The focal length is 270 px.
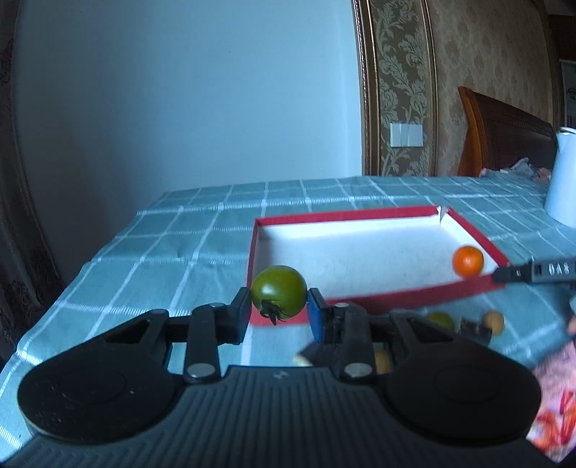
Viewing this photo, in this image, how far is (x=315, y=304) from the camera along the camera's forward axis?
0.121m

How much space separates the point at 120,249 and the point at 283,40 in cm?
80.1

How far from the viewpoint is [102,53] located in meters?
0.590

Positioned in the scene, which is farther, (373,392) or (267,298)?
(267,298)

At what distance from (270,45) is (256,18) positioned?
11.4 centimetres

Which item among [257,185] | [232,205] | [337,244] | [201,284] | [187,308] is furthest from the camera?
[257,185]

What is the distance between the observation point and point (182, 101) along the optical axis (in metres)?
0.743

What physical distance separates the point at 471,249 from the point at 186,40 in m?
0.917

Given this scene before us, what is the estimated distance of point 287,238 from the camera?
0.399m

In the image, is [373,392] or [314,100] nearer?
[373,392]

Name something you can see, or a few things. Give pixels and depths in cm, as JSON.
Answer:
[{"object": "green tomato", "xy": [278, 289], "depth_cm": 14.5}, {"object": "orange tangerine", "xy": [467, 260], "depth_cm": 26.3}, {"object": "red box lid", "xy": [396, 296], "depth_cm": 22.7}]

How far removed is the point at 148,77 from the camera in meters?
0.681

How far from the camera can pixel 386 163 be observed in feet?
3.054

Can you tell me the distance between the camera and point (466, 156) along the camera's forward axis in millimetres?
1046

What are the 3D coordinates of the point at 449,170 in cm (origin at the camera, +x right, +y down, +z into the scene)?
(83.6, -28.9, 111.5)

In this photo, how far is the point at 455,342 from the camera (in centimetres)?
6.4

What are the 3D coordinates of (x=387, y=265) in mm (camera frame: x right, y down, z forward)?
(137, 46, 319)

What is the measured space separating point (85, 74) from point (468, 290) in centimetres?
108.4
